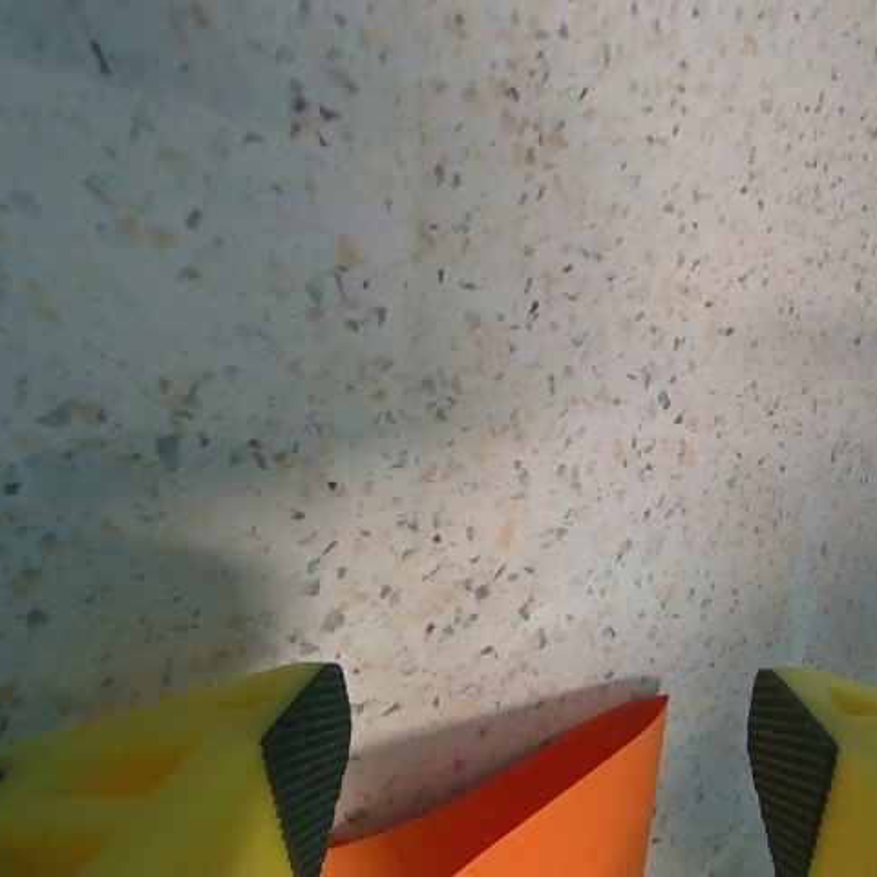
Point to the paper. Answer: (567, 803)
